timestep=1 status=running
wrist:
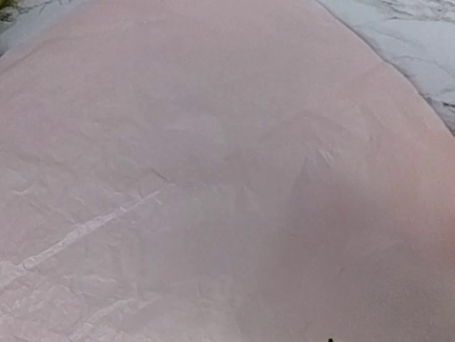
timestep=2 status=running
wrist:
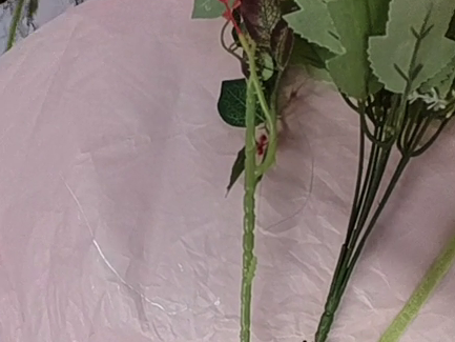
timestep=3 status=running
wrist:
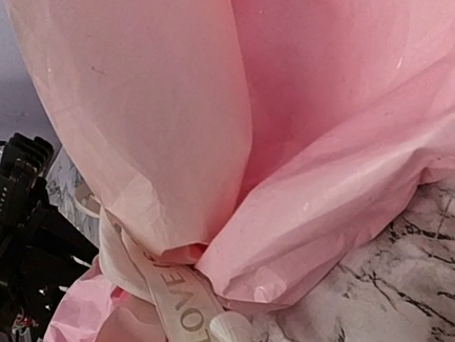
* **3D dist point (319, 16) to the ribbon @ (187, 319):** 15.2 centimetres.
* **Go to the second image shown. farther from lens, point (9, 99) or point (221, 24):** Point (9, 99).
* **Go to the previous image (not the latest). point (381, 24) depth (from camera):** 12.4 centimetres.
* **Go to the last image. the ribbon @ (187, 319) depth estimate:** 13.8 centimetres.
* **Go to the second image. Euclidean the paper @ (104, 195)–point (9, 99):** 17.2 centimetres.
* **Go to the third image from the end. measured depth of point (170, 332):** 19.9 centimetres.
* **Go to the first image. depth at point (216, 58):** 27.9 centimetres.
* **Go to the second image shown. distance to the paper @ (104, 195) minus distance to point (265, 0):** 7.2 centimetres.
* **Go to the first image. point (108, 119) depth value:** 27.2 centimetres.
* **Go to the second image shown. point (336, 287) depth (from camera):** 15.9 centimetres.
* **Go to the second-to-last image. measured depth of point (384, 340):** 15.7 centimetres.
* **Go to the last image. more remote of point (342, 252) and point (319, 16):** Point (319, 16).
